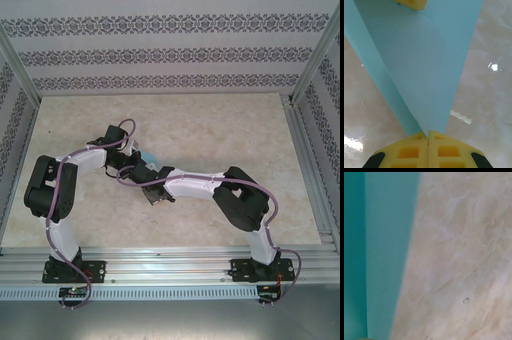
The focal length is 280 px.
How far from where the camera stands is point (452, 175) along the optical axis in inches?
6.69

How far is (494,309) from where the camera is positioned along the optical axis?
0.33 m

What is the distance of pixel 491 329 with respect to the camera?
34.9 centimetres

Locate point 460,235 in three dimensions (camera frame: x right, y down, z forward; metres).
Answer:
(0.022, -0.015, 0.205)

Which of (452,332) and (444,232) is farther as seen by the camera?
(452,332)

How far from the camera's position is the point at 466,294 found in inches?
9.89

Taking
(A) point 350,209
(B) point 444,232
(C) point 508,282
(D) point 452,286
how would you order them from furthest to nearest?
(C) point 508,282
(D) point 452,286
(B) point 444,232
(A) point 350,209

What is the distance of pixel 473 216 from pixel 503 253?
90mm

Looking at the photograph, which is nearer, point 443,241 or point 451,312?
point 443,241

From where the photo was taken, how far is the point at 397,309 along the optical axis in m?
0.17

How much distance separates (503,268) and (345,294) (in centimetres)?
21.1

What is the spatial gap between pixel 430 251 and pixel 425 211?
3.1 cm

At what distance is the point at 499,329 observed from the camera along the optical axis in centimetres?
37.7

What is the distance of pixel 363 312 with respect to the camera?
139 mm

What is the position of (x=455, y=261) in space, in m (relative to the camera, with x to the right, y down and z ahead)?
(0.020, 0.004, 0.213)

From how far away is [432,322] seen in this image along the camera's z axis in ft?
0.72

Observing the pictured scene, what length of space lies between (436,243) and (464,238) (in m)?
0.04

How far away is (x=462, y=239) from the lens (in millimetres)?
209

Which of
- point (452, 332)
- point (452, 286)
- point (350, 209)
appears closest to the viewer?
point (350, 209)

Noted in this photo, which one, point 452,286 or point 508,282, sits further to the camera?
point 508,282

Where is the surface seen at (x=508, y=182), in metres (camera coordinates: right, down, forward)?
(0.063, -0.059, 0.238)

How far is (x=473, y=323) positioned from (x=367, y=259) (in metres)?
0.19
